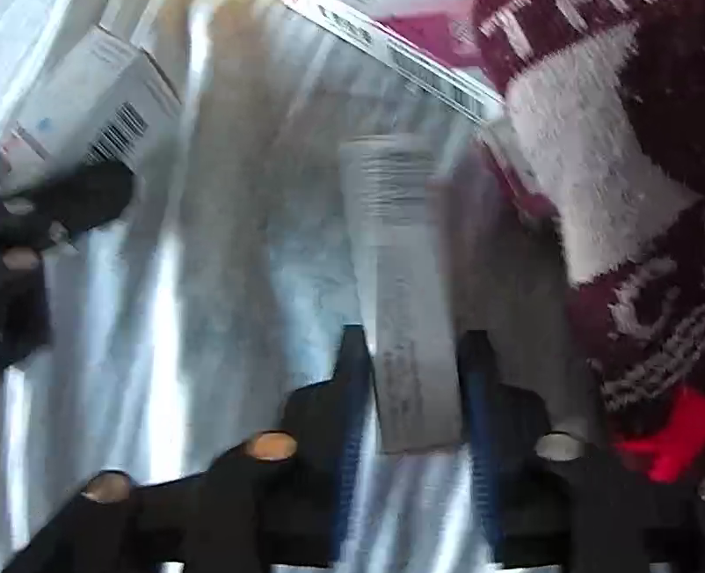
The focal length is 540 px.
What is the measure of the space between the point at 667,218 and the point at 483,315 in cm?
5.0

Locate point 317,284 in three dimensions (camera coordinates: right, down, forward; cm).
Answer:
(-0.9, 0.0, 13.9)

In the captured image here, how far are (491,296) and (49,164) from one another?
11.8 centimetres

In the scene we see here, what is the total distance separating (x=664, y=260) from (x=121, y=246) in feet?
0.476

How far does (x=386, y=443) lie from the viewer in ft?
0.339

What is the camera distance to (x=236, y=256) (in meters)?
0.145

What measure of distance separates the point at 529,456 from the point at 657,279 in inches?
1.77

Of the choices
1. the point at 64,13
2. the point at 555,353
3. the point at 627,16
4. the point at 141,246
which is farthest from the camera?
the point at 64,13

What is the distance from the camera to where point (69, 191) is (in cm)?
12.0

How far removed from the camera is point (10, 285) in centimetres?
8.4

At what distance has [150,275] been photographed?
0.149m

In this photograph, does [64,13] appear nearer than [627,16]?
No

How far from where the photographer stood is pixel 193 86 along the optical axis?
6.52 inches

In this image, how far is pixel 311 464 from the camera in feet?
0.267

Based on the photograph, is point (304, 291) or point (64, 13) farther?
point (64, 13)

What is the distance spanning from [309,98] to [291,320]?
0.067m

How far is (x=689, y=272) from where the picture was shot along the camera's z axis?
9.4 centimetres

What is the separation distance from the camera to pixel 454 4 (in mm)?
133

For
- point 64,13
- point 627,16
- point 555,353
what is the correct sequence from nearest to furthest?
point 627,16 < point 555,353 < point 64,13

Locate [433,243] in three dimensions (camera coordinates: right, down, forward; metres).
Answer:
(0.017, -0.009, 0.111)

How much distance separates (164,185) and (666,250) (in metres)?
0.137

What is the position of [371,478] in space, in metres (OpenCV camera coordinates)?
(0.004, 0.046, 0.123)
